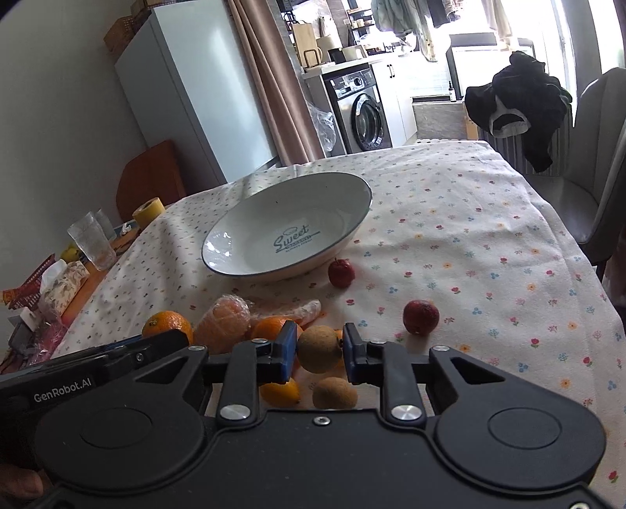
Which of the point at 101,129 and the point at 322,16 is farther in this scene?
the point at 322,16

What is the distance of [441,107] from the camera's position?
7.310 feet

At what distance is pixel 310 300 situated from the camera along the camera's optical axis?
243 millimetres

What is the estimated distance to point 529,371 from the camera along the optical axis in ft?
0.460

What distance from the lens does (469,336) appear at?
17.9 centimetres

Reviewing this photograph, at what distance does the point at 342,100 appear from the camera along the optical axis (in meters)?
1.578

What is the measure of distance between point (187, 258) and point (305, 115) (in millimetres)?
1141

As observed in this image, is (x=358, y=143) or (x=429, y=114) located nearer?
(x=358, y=143)

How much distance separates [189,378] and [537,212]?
32.9 centimetres

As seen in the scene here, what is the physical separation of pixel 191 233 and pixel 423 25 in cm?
197.0

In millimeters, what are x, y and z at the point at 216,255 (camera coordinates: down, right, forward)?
(-4, -120, 322)

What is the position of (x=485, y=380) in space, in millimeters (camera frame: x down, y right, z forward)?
(35, 47, 68)

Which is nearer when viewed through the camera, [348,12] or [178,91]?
[178,91]

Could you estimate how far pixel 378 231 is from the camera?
310 mm

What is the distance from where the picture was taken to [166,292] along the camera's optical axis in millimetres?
346

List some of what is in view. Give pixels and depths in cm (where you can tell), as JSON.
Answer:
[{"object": "held orange", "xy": [166, 321]}, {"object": "dish", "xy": [352, 184], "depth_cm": 34.4}, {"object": "small tan round fruit", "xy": [319, 349], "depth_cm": 12.0}]

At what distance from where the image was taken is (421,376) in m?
0.083

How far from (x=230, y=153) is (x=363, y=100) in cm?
112.1
